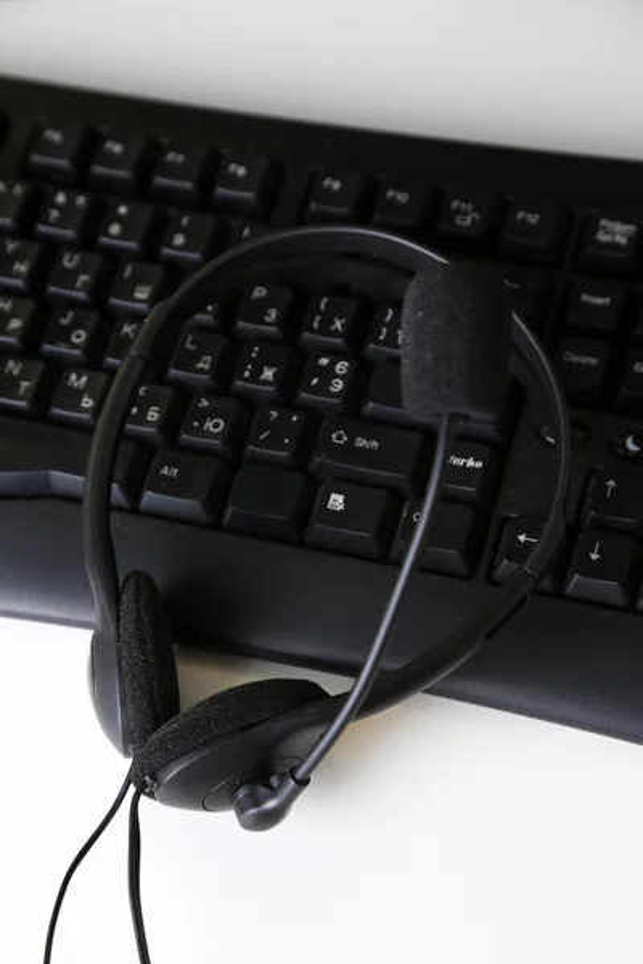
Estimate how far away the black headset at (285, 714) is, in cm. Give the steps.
Endpoints: (266, 235), (266, 829)
Actual size ≈ 14.8 cm
Apparent size = 829 - 235 = 594 px
Focal length ≈ 2710 px
Distance from the camera = focal length * actual size / apparent size = 2710 * 14.8 / 594 = 67.5 cm
